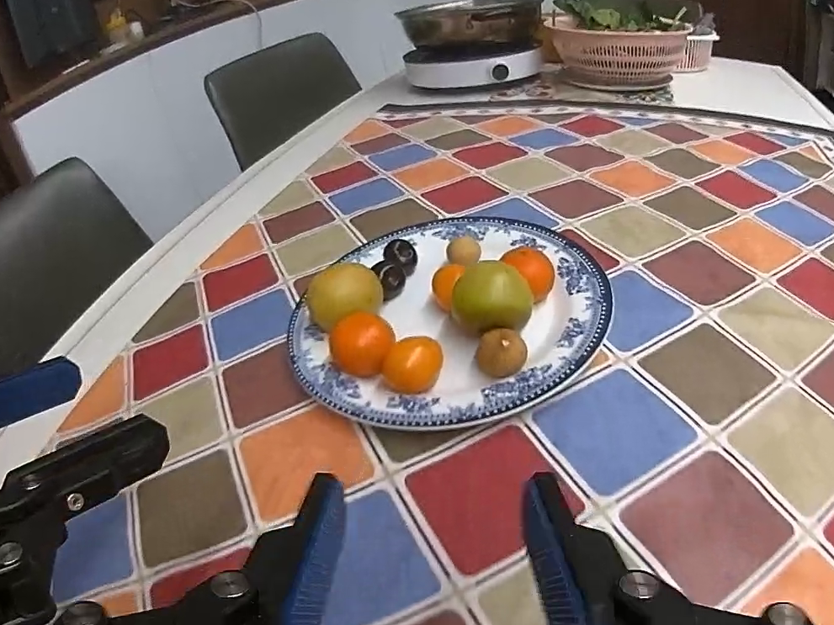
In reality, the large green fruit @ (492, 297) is 0.047 metres wide.
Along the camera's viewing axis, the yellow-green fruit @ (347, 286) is 0.324 metres out.
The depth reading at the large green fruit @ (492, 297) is 0.292 metres.
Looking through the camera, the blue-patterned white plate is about 0.311 metres away.
